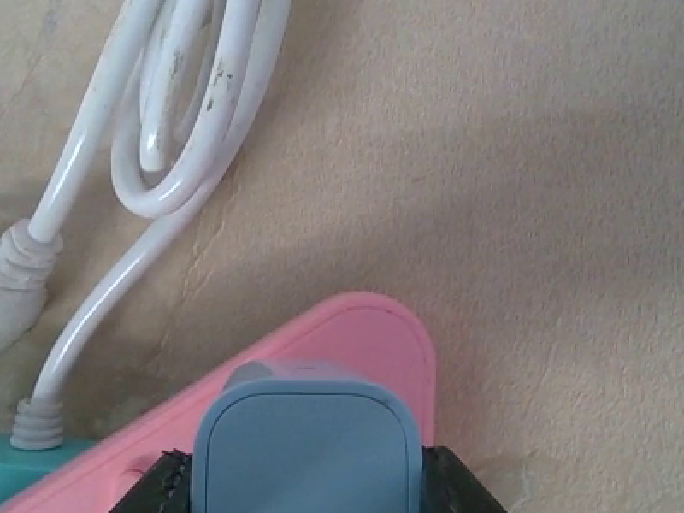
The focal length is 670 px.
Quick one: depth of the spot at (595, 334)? 0.149 m
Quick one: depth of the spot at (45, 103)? 0.208 m
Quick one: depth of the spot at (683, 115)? 0.147 m
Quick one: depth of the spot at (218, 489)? 0.079 m
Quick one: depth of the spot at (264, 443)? 0.081 m
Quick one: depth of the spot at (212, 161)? 0.145 m
